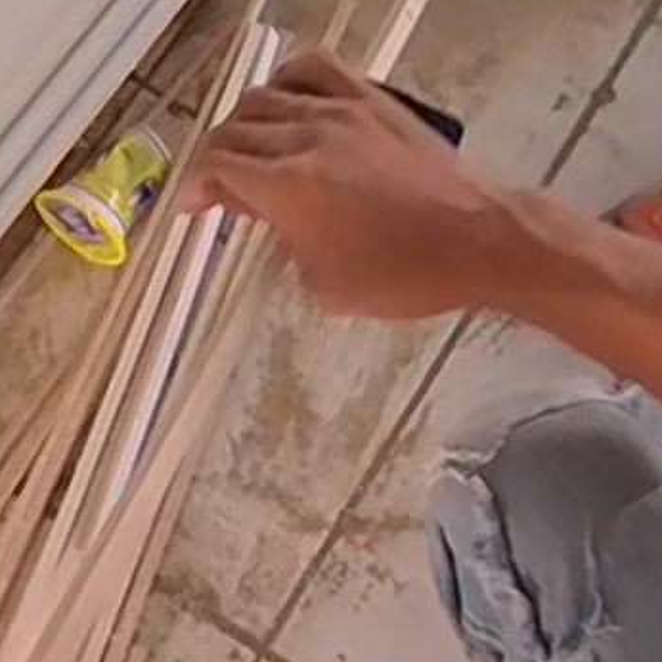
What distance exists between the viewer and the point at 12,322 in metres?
0.787

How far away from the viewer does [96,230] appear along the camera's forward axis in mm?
753

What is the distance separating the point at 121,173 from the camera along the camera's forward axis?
0.769 m

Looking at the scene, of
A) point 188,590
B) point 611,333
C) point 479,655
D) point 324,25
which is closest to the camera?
point 611,333

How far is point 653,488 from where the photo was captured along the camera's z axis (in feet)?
1.497

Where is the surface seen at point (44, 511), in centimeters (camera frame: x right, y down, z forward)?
(-19.6, 12.4, 74.7)

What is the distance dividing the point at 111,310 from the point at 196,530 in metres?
0.164

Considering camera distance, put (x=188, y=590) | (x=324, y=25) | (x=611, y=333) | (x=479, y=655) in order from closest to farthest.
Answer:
(x=611, y=333)
(x=479, y=655)
(x=188, y=590)
(x=324, y=25)

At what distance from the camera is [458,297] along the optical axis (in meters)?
0.439

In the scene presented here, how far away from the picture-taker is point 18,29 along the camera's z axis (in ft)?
2.763

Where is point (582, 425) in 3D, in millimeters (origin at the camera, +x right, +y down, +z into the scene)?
(104, 39, 462)

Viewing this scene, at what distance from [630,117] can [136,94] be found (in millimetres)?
381

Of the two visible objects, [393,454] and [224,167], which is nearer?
[224,167]

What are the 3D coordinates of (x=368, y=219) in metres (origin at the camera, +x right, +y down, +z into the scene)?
(0.015, -0.044, 0.434)

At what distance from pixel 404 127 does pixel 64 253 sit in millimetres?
402

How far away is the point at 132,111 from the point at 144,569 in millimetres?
336

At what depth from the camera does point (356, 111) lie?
1.490 ft

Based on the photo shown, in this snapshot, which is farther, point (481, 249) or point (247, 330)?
point (247, 330)

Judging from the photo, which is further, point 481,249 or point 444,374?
point 444,374

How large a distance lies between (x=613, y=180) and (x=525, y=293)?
0.464 meters

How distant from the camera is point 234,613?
0.744m

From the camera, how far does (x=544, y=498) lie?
447 millimetres

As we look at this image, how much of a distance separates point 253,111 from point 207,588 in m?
0.387
